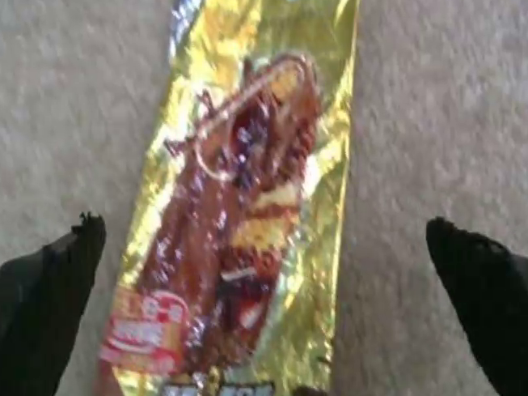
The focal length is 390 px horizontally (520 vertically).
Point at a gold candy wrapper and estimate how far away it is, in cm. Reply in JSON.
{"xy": [211, 389], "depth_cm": 12.0}
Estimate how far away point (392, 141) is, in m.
0.15
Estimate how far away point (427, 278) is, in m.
0.14
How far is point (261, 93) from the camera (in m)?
0.14
